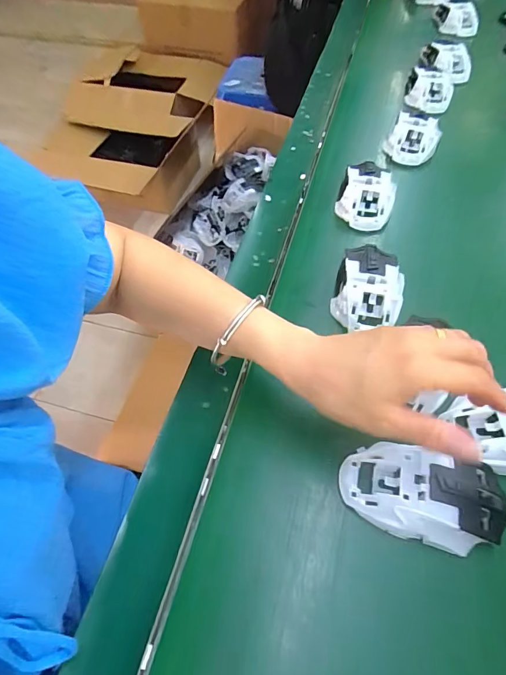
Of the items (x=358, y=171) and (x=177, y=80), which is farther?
(x=177, y=80)

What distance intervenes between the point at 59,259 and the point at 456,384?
24.6cm

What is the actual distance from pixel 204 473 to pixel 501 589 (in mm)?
228

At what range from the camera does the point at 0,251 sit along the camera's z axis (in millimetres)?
200

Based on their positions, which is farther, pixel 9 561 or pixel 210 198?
pixel 210 198

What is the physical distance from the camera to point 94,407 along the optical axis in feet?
3.855

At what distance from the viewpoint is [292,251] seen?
1.564ft

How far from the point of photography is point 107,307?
1.187 ft

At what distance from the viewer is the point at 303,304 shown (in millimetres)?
421

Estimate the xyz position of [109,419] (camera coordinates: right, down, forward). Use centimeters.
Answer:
(-42.4, 24.2, 116.0)

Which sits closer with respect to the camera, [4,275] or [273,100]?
[4,275]

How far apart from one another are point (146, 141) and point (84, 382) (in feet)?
3.193

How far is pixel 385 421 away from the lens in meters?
0.244

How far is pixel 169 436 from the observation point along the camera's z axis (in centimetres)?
33.4

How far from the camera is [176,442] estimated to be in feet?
1.091

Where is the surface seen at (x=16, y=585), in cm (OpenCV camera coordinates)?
(-12.3, 12.9, 20.3)

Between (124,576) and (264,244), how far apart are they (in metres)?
0.351

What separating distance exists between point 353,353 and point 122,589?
0.756ft

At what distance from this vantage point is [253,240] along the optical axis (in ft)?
1.544

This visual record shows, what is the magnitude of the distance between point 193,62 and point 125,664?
7.064 ft

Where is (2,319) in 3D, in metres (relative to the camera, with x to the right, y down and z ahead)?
(-0.115, -0.008, 0.179)

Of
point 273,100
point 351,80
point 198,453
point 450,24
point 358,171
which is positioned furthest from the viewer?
point 273,100

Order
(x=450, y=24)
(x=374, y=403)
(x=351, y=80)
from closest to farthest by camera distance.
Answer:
(x=374, y=403) < (x=450, y=24) < (x=351, y=80)
